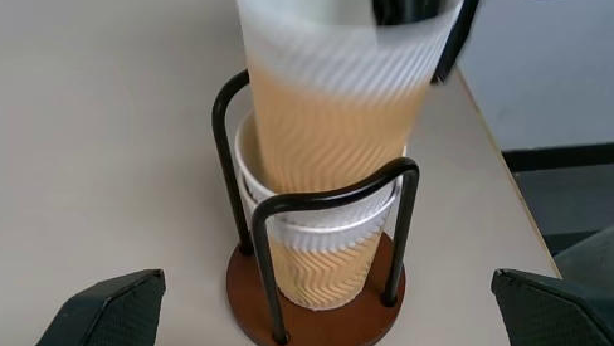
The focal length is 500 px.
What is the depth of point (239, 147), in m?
0.207
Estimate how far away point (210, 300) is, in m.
0.290
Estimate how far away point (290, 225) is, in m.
0.206
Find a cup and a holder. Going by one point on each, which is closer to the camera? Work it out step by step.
Cup: at (340, 82), depth ≈ 14.5 cm
Holder: at (317, 337), depth ≈ 26.3 cm
Depths: 14.5 < 26.3
Answer: cup
